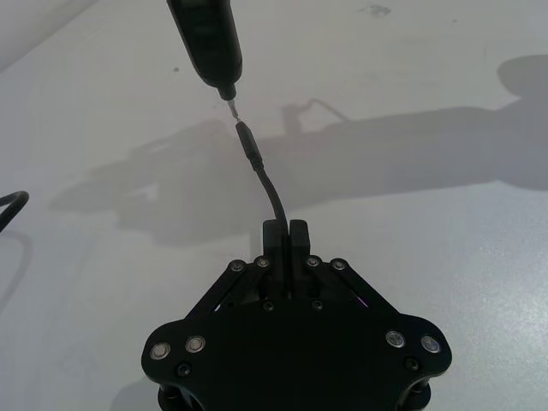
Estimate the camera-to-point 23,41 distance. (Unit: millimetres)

Approx. 403 millimeters.

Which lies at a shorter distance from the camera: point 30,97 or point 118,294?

Point 118,294.

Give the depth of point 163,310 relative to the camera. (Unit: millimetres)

Approx. 216 millimeters.

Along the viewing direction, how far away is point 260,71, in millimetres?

Approx. 317 millimeters.

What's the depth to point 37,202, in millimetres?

Approx. 273 millimeters.

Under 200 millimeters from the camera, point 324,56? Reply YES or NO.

NO.

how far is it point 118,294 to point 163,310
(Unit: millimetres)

Approx. 36 millimeters.

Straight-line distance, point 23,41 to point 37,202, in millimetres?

Approx. 258 millimeters.

